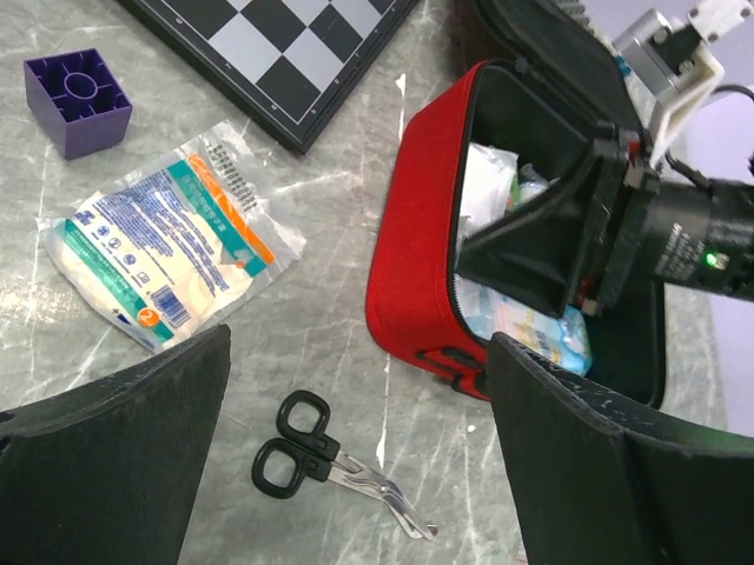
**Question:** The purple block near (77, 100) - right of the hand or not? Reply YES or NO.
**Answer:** NO

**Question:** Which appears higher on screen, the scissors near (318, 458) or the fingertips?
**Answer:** the fingertips

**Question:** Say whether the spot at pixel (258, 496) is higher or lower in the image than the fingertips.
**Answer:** lower

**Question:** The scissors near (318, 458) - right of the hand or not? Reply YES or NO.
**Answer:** NO

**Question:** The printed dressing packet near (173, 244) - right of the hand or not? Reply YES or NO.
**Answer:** NO

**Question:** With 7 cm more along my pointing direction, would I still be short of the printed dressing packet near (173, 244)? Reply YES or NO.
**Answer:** YES

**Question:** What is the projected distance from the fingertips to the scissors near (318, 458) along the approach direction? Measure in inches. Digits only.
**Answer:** 0.6

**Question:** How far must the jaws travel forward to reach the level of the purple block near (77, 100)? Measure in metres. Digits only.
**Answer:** 0.117

